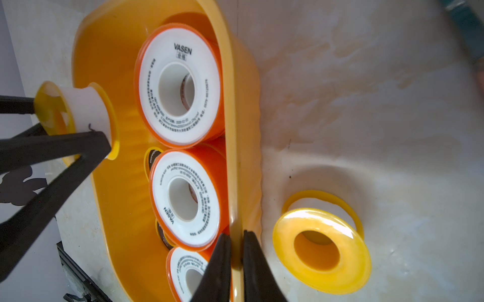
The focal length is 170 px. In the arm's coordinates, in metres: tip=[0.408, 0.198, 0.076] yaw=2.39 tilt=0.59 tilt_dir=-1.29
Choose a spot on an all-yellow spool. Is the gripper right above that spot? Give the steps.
All-yellow spool: pixel (76, 115)
Spot straight below the gripper: (251, 225)
Gap right in the picture ≈ -0.107 m
Gap up in the picture ≈ 0.066 m
Picture right, in the arm's axes = (cos(yaw), sin(yaw)) = (cos(2.39), sin(2.39)) = (-0.731, 0.683)
Picture up, in the arm's axes = (-sin(yaw), cos(yaw)) = (-0.683, -0.731)
Move = gap right * picture right + gap up * picture up = -0.107 * (-0.731, 0.683) + 0.066 * (-0.683, -0.731) = (0.033, -0.121) m
New position = tip + move = (0.408, 0.198) + (0.033, -0.121) = (0.441, 0.077) m
Length of the move = sqrt(0.033^2 + (-0.121)^2) = 0.125 m
Lined up (within 0.02 m)? 0.125 >= 0.02, so no
